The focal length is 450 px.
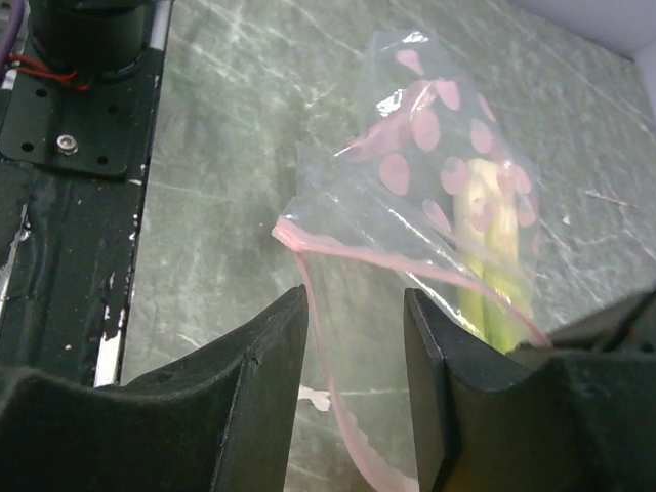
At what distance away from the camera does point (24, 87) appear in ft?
0.990

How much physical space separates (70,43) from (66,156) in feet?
0.228

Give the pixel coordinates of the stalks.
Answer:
[489, 236]

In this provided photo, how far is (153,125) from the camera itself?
0.337m

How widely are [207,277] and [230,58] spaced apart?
0.622ft

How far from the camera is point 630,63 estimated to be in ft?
2.232

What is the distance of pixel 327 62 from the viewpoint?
42.2 centimetres

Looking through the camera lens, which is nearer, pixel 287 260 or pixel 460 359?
pixel 460 359

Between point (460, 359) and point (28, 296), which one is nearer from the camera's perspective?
point (460, 359)

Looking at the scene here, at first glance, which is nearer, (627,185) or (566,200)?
(566,200)

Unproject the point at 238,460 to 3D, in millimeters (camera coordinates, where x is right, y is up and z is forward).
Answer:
(-15, -37, 77)

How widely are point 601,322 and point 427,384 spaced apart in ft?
0.274

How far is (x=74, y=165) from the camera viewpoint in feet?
0.982

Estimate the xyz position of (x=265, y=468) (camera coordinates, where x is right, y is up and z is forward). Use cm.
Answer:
(-1.3, -4.7, 9.6)

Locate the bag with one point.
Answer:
[423,154]

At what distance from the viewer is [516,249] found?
0.431m

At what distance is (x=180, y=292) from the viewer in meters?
0.308

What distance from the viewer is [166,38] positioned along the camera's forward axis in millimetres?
365

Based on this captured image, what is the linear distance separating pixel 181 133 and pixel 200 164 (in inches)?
1.08

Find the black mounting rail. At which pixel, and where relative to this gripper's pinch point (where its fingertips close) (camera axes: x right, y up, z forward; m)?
[64,205], offset (-0.175, 0.043, 0.147)
